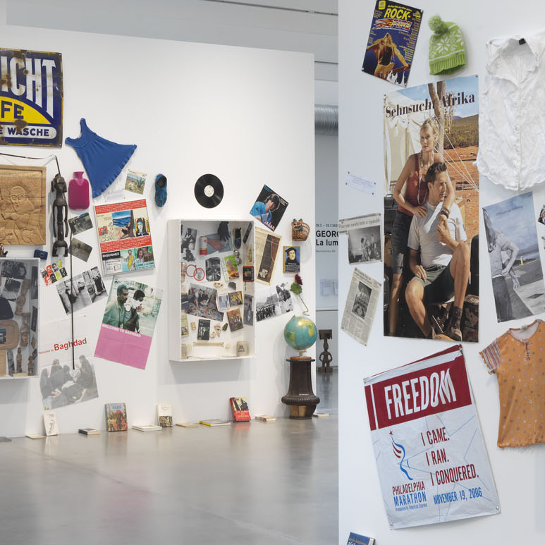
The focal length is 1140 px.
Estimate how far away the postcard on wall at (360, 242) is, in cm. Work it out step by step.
Opposite edges: (360, 216), (360, 264)
Actual size ≈ 19.7 cm
Apparent size = 264 − 216 = 48 px
Depth = focal length × actual size / apparent size = 1140 × 19.7 / 48 = 467.9 cm
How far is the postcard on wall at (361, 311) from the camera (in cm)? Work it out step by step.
Opposite edges: (369, 275), (351, 337)
Actual size ≈ 26.8 cm
Apparent size = √((369 − 351)² + (337 − 275)²) = 65 px
Depth = focal length × actual size / apparent size = 1140 × 26.8 / 65 = 470.0 cm
